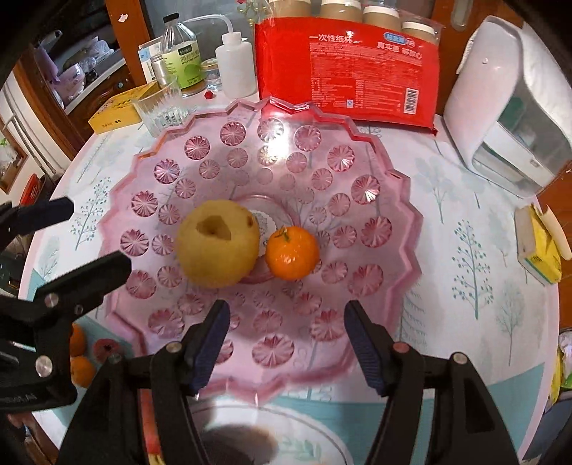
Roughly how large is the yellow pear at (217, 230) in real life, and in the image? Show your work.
Real size ≈ 7.2 cm
Opposite edges: (214, 288), (220, 199)
Apparent size = sqrt((220 - 214)^2 + (288 - 199)^2) = 89 px
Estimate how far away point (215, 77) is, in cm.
31.0
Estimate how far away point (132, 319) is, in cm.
12.5
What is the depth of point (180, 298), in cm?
16.6
